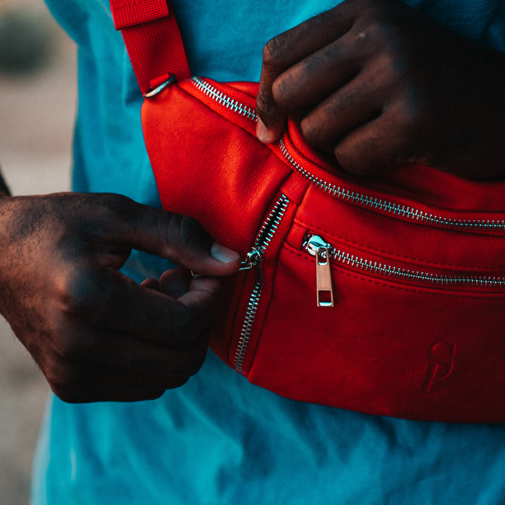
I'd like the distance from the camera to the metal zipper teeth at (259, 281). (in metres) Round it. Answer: 0.35
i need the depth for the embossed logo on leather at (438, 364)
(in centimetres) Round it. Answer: 34
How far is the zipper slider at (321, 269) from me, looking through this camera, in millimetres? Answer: 328
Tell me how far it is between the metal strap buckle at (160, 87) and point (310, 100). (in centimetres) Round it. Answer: 9
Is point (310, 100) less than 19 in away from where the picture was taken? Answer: Yes
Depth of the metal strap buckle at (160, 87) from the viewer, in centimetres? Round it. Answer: 35
